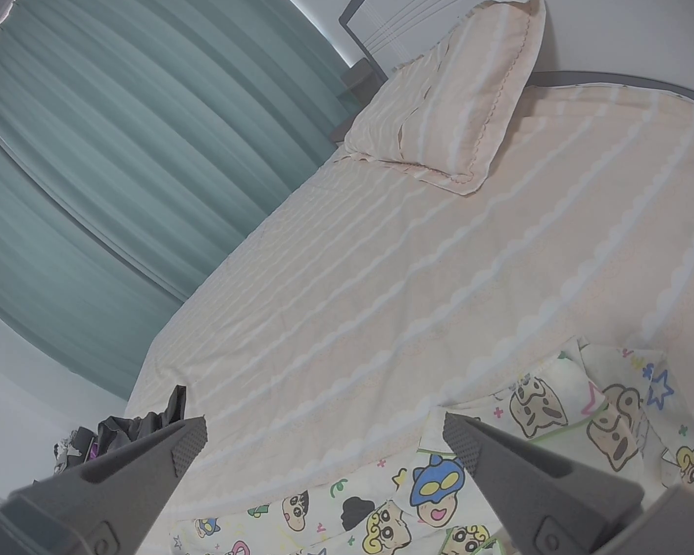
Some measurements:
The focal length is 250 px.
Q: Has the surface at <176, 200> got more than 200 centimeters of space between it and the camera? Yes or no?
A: No.
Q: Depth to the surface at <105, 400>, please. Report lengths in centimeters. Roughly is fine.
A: 162
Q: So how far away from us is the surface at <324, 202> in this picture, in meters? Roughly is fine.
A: 0.74
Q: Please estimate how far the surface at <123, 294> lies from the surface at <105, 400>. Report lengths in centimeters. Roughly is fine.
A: 132
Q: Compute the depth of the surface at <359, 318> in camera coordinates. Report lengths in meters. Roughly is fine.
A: 0.34
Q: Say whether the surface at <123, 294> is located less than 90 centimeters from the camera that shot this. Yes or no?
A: No.
